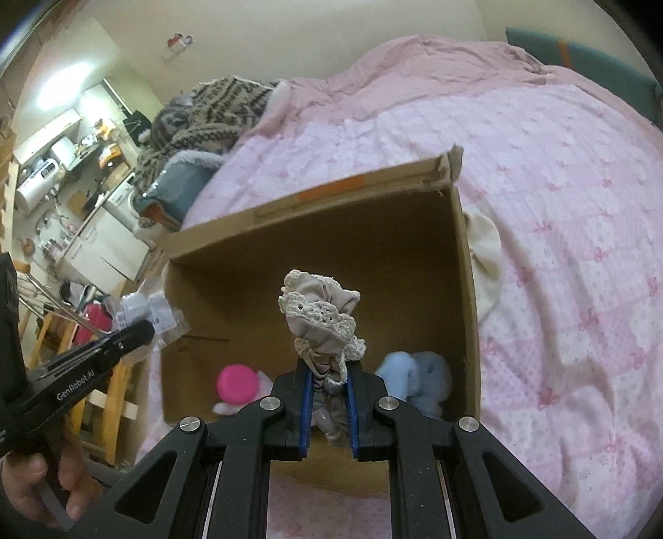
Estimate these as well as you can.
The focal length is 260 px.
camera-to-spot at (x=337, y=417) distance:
10.0 cm
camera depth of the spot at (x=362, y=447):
6.1 cm
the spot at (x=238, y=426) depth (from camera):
6.4 cm
